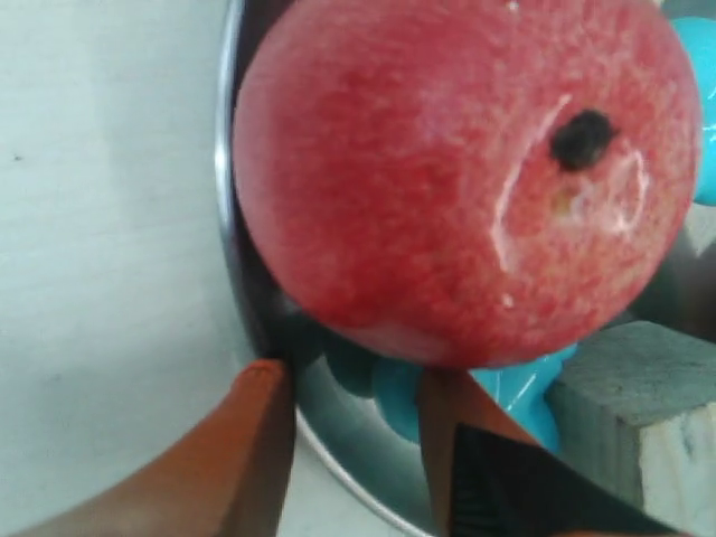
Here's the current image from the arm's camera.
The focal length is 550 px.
left or right for the apple seen at <448, 168>
Answer: Relative to the gripper, the apple seen at <448, 168> is on the right.
What is the vertical displacement of the apple seen at <448, 168> from the gripper axis in the tool frame?
Answer: Measured in the wrist cam image, the apple seen at <448, 168>'s vertical distance from the end effector's aim line is 56 mm up.
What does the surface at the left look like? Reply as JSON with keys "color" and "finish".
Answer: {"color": "whitish grey", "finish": "faint streaks"}
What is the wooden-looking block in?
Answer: A round metallic container.
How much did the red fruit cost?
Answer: Can't tell from the photo.
